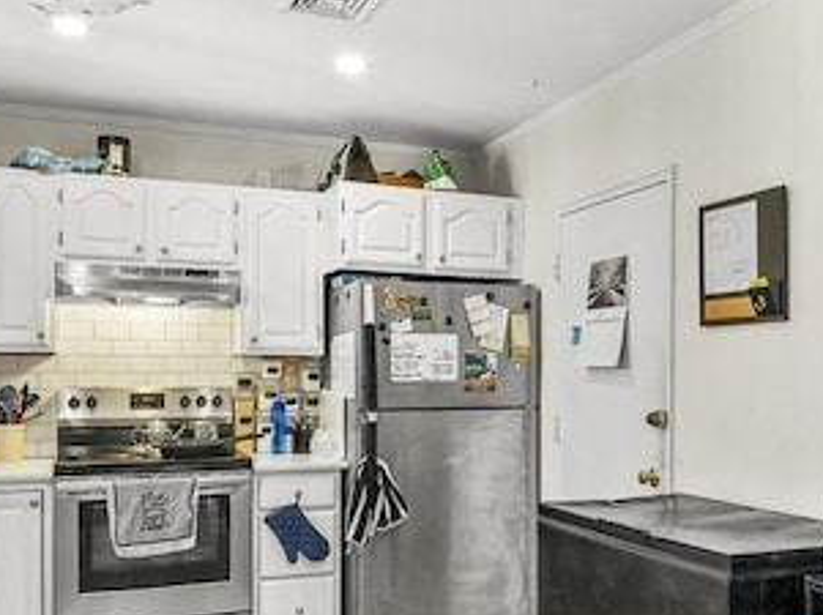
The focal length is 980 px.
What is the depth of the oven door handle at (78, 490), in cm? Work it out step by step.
Edge pixels: (54, 491), (108, 490)
Real size ~ 21.6 cm
Size in pixels = sqrt((108 - 54)**2 + (491 - 490)**2) = 54 px
Depth = focal length * real size / size in pixels = 980 * 21.6 / 54 = 392.0 cm
